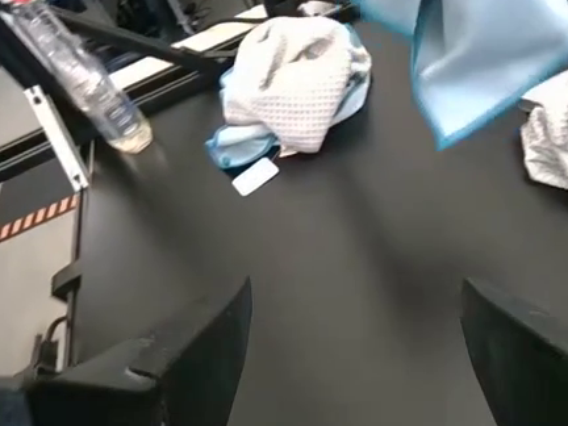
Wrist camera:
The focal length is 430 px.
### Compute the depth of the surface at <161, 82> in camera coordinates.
Its depth is about 27.8 in.

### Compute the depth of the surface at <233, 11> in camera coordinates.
Its depth is about 106.7 in.

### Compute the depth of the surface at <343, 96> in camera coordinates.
Its depth is about 19.9 in.

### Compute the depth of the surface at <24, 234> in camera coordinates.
Its depth is about 83.4 in.

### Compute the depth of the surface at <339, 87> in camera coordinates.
Its depth is about 19.0 in.

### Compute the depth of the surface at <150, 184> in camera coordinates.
Its depth is about 22.5 in.

